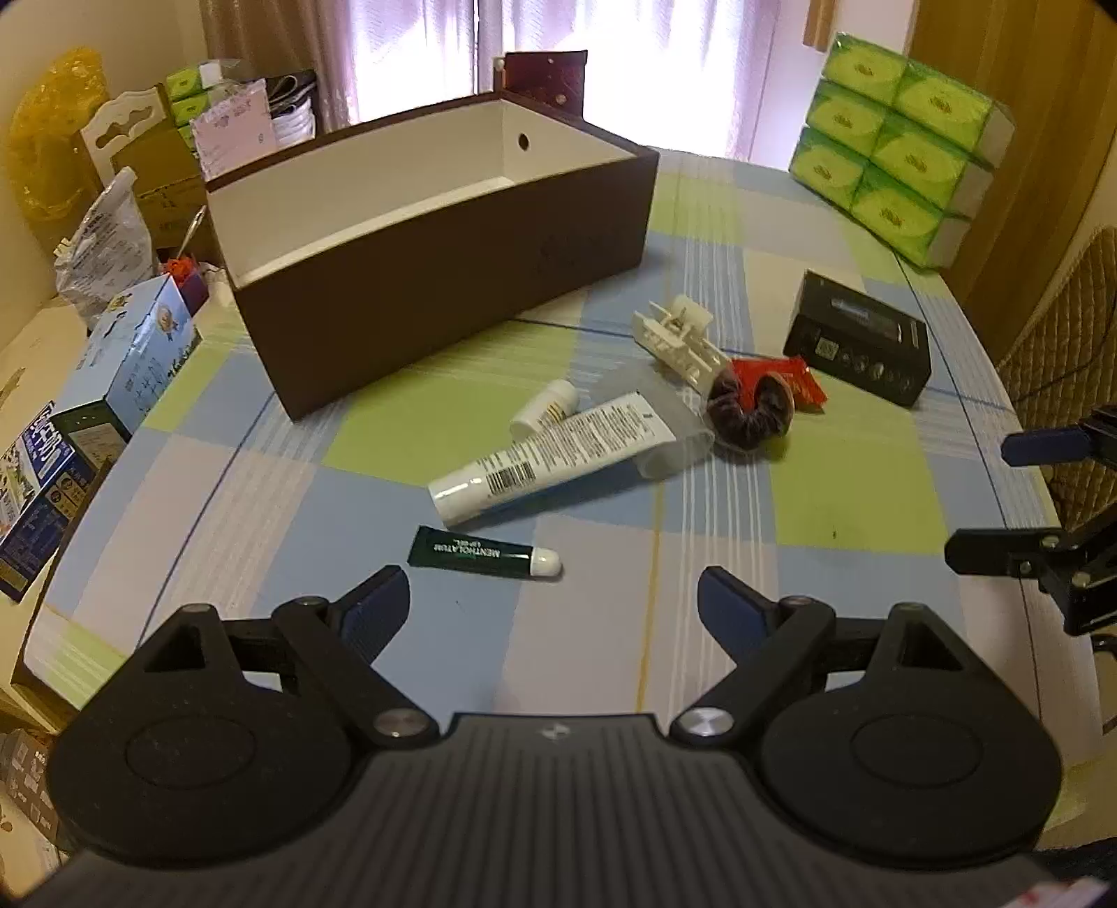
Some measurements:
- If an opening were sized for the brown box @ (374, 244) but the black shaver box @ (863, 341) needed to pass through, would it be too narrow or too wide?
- Too wide
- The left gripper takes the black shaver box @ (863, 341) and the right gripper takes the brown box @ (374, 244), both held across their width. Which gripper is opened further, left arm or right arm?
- Right arm
